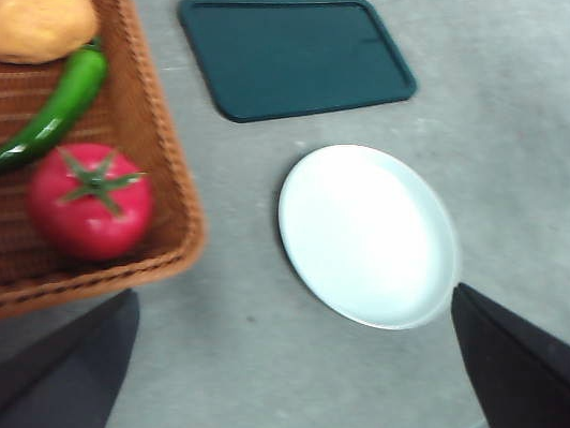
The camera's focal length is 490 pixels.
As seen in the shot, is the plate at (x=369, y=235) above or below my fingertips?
Above
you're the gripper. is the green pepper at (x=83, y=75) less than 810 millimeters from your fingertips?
Yes
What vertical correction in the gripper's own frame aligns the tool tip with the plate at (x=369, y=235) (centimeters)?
Down by 14.4 centimeters
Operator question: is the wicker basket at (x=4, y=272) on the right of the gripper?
No
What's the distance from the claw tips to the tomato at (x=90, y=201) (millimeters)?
235 millimeters
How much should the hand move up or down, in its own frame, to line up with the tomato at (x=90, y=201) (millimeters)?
Down by 50 millimeters
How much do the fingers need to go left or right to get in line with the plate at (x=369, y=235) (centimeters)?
Right by 6.9 centimeters
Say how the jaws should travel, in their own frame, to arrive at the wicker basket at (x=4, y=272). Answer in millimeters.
Left by 203 millimeters, down by 105 millimeters, forward by 189 millimeters
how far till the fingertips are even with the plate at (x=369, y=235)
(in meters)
0.323 meters
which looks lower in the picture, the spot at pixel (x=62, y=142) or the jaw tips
The jaw tips
